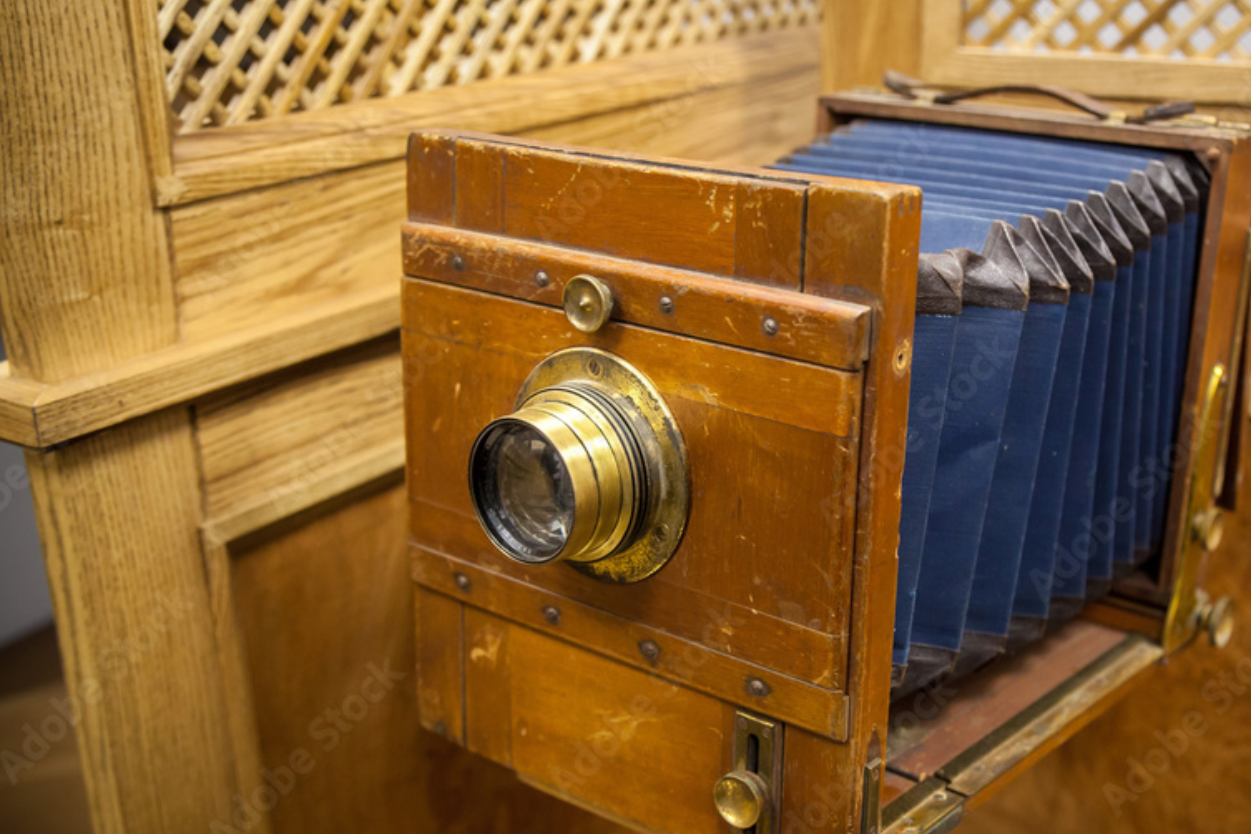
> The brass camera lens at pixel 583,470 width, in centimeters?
I'd say 9.8 centimeters.
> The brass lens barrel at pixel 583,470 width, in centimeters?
I'd say 7.5 centimeters.
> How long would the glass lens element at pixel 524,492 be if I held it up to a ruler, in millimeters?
Approximately 65 millimeters.
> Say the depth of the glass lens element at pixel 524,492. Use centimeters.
Its depth is about 101.2 centimeters.
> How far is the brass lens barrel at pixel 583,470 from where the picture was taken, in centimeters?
I'd estimate 96.6 centimeters.
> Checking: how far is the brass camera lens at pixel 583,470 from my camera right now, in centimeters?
Depth: 96.6 centimeters.
